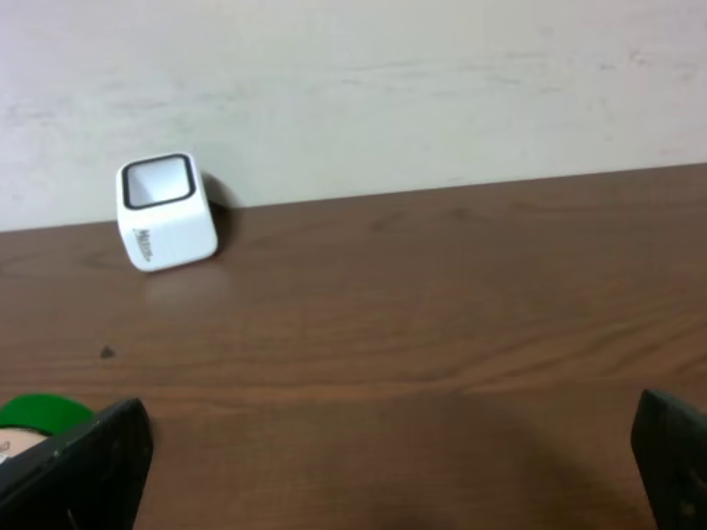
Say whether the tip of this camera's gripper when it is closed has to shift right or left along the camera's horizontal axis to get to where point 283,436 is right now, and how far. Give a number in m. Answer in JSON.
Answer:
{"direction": "left", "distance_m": 0.049}

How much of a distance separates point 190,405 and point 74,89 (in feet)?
1.376

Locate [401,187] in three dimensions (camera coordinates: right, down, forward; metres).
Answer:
(0.061, -0.097, 0.600)

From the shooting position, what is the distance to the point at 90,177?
609mm

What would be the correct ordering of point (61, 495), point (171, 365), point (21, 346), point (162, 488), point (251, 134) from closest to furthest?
point (61, 495)
point (162, 488)
point (171, 365)
point (21, 346)
point (251, 134)

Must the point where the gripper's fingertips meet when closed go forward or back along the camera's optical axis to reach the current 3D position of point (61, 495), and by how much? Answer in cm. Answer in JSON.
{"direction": "back", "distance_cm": 2.3}

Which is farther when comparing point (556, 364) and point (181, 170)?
point (181, 170)

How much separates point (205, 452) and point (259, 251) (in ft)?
0.823

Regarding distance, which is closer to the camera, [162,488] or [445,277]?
[162,488]

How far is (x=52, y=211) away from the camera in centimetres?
63.6

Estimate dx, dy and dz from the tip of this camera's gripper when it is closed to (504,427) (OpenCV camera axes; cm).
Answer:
(8.4, 6.3, 18.4)

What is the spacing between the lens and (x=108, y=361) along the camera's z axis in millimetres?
388

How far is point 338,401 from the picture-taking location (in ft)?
1.042

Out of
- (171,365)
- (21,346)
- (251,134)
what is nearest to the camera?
(171,365)

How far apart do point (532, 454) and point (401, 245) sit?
10.30 inches

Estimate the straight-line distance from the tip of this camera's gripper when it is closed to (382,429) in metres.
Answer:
0.208

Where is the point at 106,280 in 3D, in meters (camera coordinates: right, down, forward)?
(-0.250, 0.016, 0.502)

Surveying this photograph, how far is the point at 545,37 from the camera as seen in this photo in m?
0.502

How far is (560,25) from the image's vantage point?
495mm

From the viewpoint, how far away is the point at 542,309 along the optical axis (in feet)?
1.202

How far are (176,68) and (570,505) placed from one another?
0.547 m

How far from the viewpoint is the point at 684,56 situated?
19.85 inches

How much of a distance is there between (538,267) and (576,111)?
0.785 feet

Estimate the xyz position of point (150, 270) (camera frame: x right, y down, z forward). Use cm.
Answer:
(-20.4, 0.5, 49.8)

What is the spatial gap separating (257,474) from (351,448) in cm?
5.6

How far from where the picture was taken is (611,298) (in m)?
0.367

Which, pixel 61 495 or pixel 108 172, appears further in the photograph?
pixel 108 172
